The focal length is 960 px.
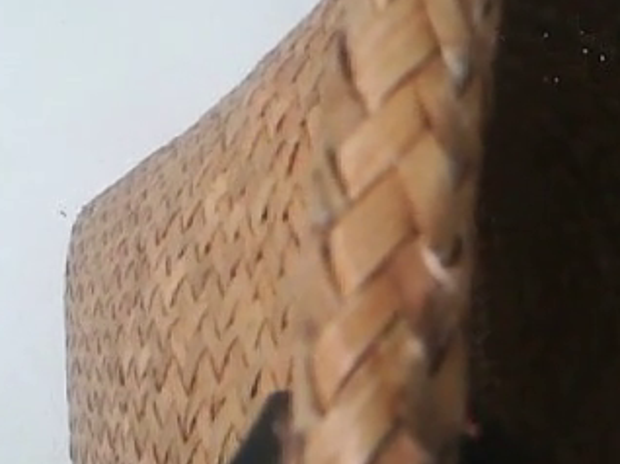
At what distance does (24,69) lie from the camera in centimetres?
55.5

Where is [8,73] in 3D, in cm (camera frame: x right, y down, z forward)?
(-17.1, -9.0, 55.1)

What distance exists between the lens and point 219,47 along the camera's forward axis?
60.6cm

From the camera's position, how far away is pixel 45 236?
1.550 feet

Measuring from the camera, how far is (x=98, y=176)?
50.7 cm

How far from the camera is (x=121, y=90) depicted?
22.03 inches

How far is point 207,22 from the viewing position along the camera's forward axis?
2.047ft

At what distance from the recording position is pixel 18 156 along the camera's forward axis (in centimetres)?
50.6

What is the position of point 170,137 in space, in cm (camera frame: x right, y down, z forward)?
(-7.8, -5.3, 53.9)

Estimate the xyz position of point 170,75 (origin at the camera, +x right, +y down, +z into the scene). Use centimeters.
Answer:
(-8.4, -9.5, 57.8)

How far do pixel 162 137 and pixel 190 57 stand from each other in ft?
0.260

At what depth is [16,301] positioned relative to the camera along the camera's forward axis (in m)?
0.443

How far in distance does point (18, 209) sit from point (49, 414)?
120 mm

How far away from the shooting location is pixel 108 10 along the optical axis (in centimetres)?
61.2
